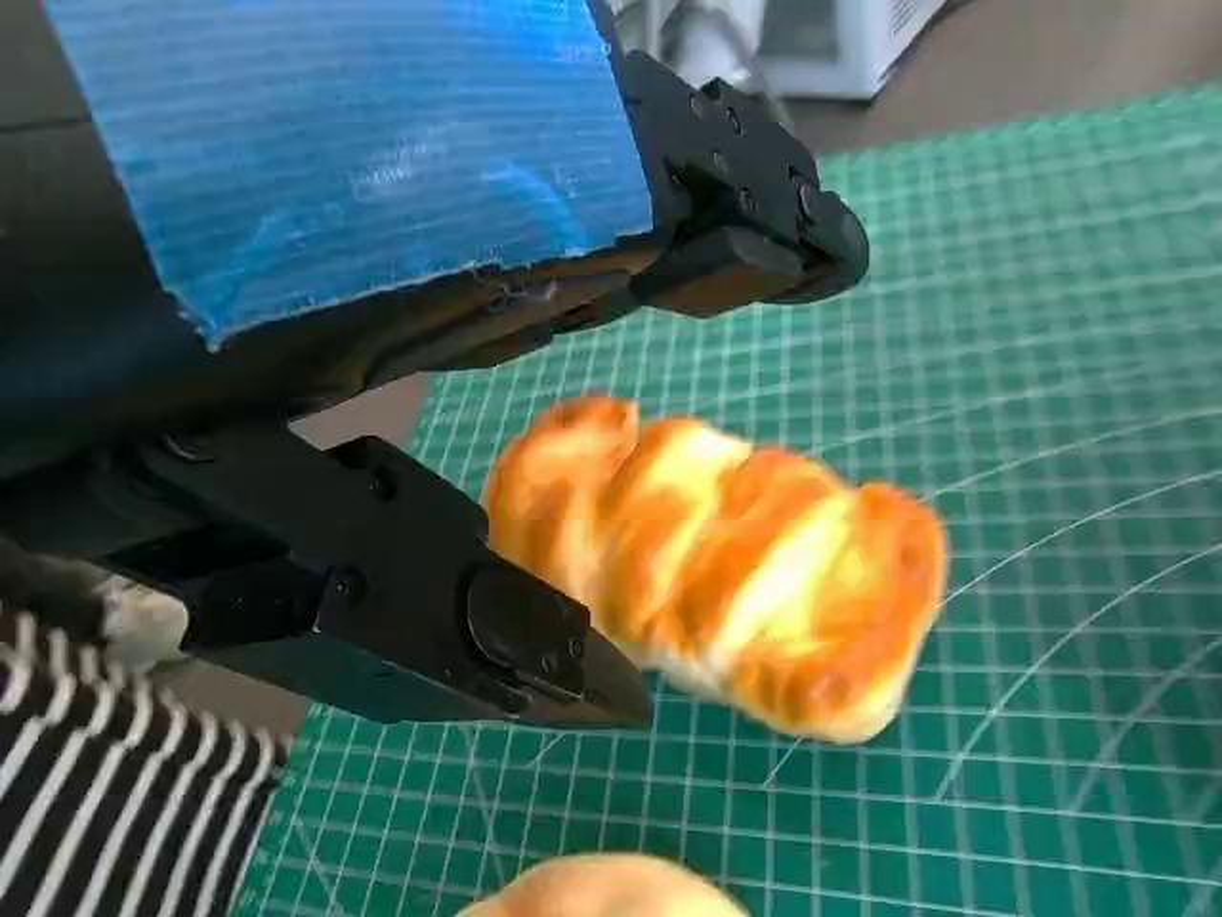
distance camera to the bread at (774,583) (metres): 0.16
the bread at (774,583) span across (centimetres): 6
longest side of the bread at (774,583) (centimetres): 11
